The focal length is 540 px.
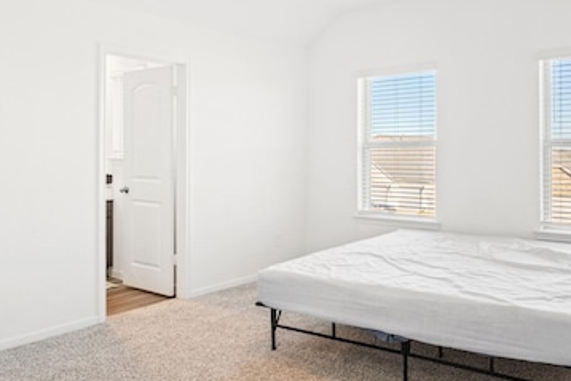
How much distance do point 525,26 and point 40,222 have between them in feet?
12.6

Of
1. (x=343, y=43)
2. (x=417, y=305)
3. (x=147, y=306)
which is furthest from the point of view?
(x=343, y=43)

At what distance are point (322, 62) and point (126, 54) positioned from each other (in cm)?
207

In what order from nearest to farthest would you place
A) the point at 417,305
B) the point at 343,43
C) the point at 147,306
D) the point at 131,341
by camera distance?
the point at 417,305
the point at 131,341
the point at 147,306
the point at 343,43

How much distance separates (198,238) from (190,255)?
16 cm

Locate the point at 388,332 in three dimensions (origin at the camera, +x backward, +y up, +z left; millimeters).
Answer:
(-2735, -724, -532)

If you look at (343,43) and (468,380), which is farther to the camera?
(343,43)

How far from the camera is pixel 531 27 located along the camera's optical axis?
4.05 m

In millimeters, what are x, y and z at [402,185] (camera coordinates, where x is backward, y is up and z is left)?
(-5034, 47, -1126)

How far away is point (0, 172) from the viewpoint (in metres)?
3.57

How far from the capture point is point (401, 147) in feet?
16.5

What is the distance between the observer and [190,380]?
2.98 meters

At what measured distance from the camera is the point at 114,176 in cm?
575

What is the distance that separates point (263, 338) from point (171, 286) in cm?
147

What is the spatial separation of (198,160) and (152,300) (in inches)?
48.6

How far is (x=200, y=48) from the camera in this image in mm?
4687

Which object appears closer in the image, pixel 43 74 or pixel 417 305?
pixel 417 305

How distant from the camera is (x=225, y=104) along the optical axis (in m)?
4.92

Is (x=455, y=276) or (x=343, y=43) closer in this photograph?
(x=455, y=276)

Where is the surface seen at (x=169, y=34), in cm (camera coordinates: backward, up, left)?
(-445, 127, 92)

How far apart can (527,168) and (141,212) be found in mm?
3380

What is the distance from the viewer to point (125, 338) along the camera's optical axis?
12.2 feet

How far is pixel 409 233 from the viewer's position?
449 centimetres
